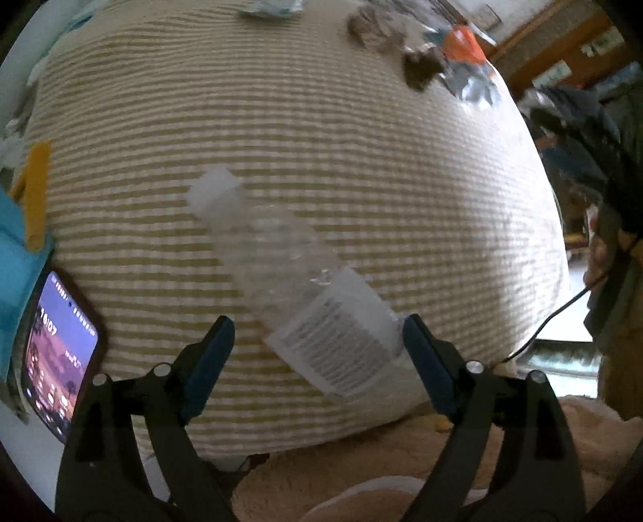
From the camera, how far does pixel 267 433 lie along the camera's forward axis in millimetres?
134

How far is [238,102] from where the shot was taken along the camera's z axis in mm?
163

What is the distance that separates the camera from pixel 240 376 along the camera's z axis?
0.137m

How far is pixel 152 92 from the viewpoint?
0.144 metres

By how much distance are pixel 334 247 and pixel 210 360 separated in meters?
0.109

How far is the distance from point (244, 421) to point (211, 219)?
0.136 metres

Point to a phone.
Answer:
(56, 353)

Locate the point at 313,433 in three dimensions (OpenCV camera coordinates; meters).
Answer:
(-0.005, 0.129, 0.142)

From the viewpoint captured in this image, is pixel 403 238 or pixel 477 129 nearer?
pixel 403 238

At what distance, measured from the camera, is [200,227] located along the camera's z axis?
14.5 cm

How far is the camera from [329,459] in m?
0.129

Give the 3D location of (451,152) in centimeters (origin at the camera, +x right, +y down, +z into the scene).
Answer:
(13.5, -10.3, 21.4)

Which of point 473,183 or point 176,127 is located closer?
point 176,127

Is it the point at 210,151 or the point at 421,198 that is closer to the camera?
the point at 210,151

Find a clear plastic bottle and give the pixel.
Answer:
[289,261]

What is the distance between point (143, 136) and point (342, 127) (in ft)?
0.526

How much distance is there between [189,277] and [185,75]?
0.582ft

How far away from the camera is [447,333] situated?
0.182 m

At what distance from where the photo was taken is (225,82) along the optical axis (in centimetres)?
16.2
